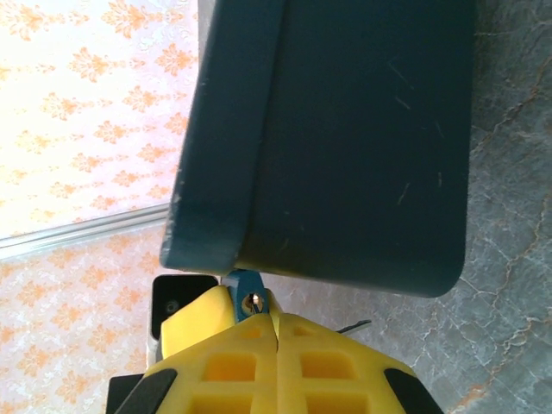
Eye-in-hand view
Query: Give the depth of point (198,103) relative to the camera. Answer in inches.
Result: 2.8 in.
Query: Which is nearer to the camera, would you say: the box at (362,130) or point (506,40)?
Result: The box at (362,130).
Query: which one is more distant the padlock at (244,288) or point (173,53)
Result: Point (173,53).
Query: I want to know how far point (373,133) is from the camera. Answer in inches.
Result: 3.3 in.
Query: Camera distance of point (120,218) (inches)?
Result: 32.4 in.
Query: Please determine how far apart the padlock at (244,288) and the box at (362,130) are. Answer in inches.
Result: 2.7 in.
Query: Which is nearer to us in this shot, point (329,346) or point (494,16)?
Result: Point (329,346).
